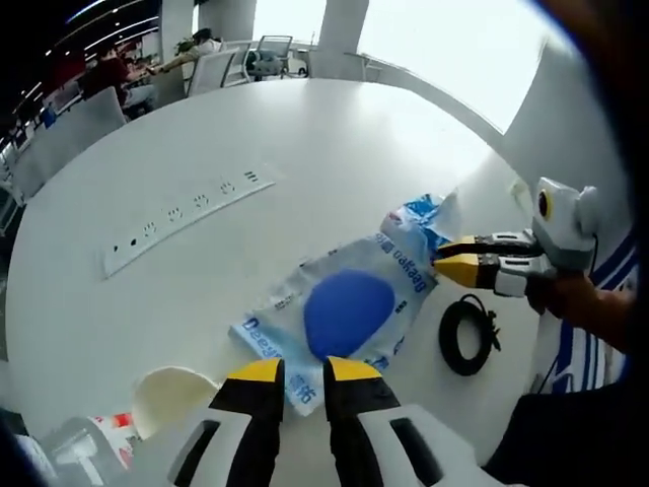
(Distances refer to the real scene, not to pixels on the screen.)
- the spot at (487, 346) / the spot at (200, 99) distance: 887 mm
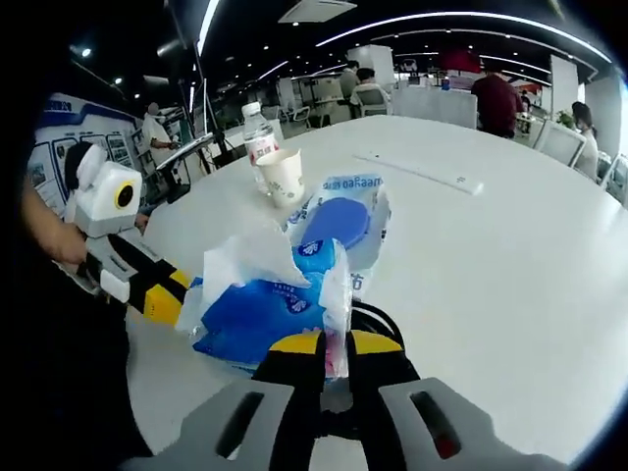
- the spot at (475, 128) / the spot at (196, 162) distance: 2079 mm
